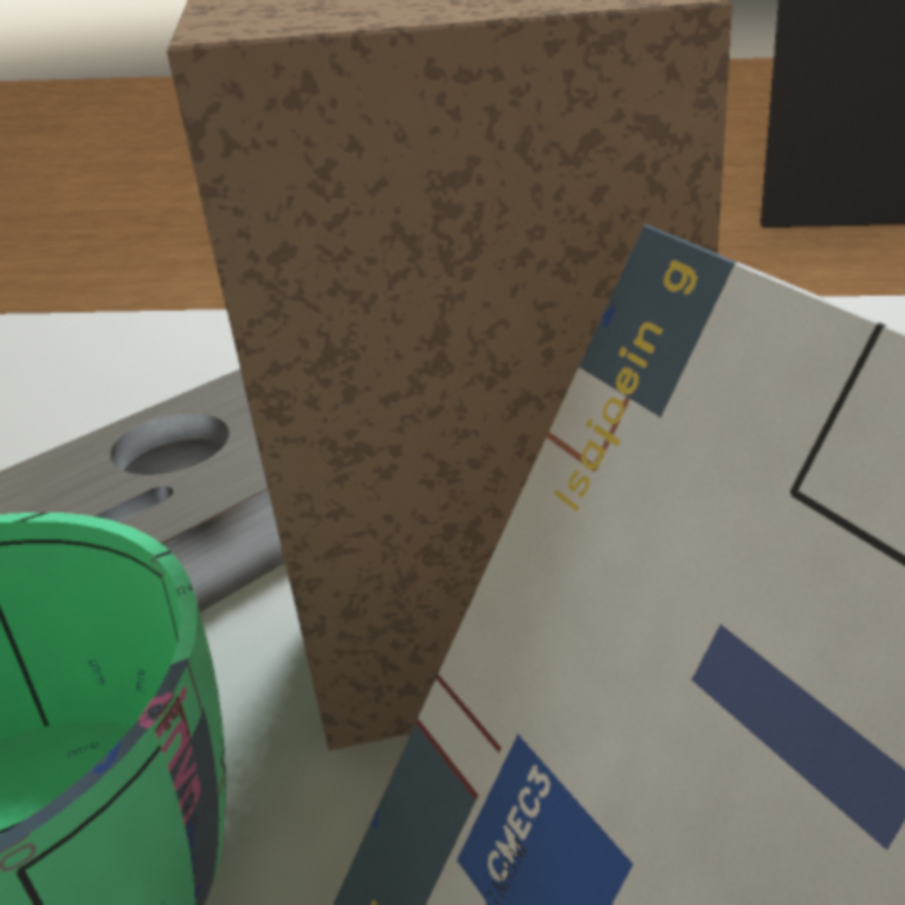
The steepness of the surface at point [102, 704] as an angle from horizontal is 76 degrees.
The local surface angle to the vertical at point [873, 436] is 33 degrees.
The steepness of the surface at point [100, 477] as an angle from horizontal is 0 degrees.
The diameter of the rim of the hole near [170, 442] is 1.7 in.
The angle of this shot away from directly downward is 58 degrees.
